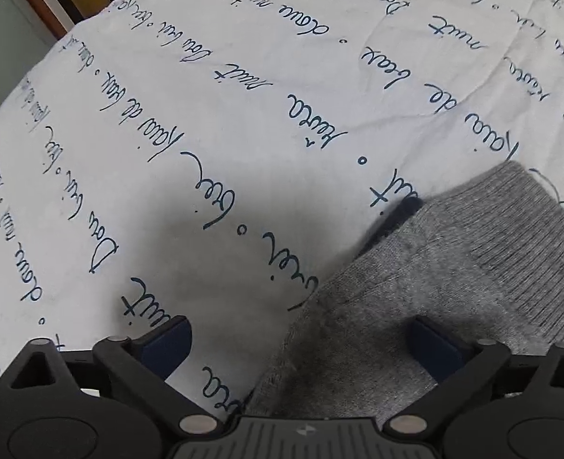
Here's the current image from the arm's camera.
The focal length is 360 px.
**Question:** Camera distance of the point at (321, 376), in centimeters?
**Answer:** Around 12.1 centimeters.

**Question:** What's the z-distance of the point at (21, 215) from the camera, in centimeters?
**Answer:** Around 22.0 centimeters.

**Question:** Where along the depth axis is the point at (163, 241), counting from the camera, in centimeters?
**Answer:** Around 18.3 centimeters.

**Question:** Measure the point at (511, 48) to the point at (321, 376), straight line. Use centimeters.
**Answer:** Around 23.8 centimeters.

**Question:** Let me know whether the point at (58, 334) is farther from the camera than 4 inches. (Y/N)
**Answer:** Y.

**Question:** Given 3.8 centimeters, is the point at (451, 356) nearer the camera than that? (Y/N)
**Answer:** N.

